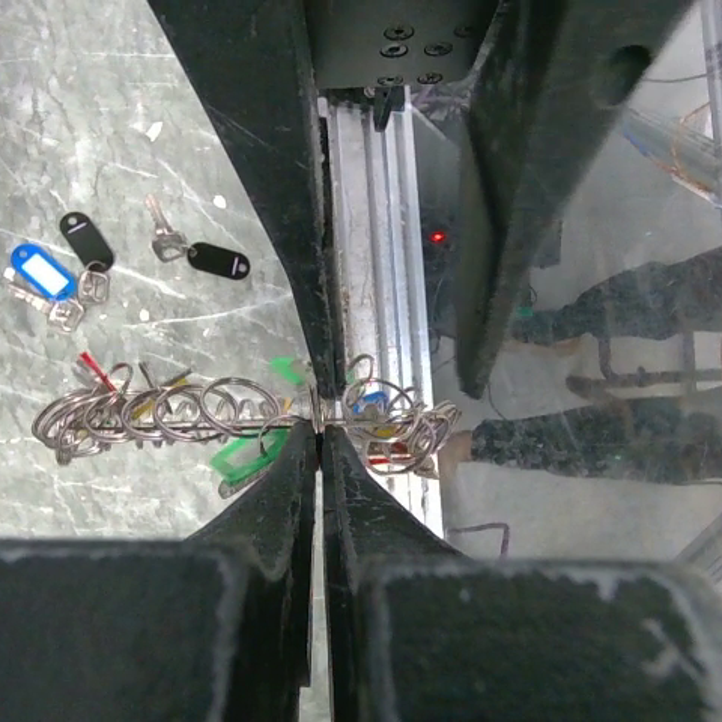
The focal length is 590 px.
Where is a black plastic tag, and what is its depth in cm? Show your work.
Location: (220, 262)
Endpoints: (187, 252), (249, 269)
Size in pixels = √((249 − 187)² + (269 − 252)²) = 64 px
Actual size ≈ 4.9 cm
Distance from the camera = focal length × actual size / size in pixels = 590 × 4.9 / 64 = 45.2 cm
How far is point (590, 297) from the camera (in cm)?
59.1
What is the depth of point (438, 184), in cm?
53.5
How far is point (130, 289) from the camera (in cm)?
43.4
